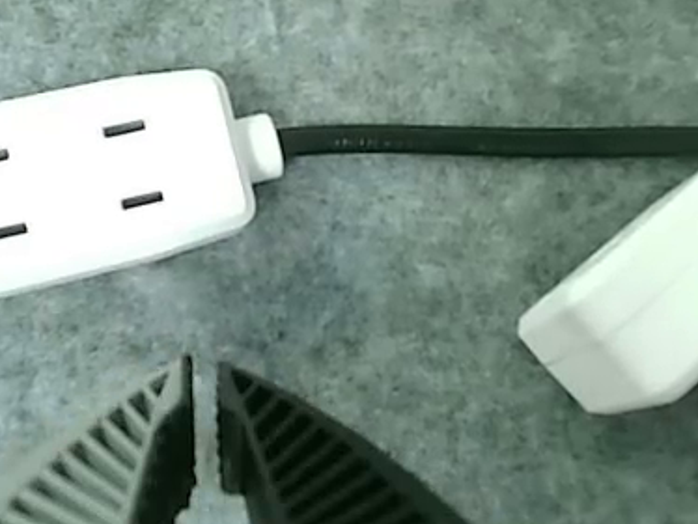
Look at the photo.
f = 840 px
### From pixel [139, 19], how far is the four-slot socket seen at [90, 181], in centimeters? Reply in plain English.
The actual distance between pixel [139, 19] and the four-slot socket seen at [90, 181] is close to 4.1 centimeters.

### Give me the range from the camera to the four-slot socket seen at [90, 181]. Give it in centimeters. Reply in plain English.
From the lens, the four-slot socket seen at [90, 181] is about 13.2 centimeters away.

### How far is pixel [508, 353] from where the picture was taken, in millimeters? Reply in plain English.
Pixel [508, 353] lies at roughly 152 millimeters from the camera.

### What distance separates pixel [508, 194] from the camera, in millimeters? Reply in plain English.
Pixel [508, 194] is at a depth of 155 millimeters.

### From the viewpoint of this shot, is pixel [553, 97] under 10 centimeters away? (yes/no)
No

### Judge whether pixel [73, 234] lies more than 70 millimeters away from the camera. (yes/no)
Yes

